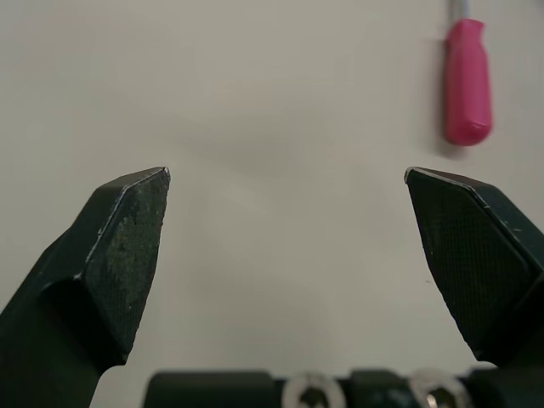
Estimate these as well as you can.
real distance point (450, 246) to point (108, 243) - 2.8 inches.
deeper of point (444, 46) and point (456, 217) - Point (444, 46).
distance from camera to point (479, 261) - 2.5 inches.
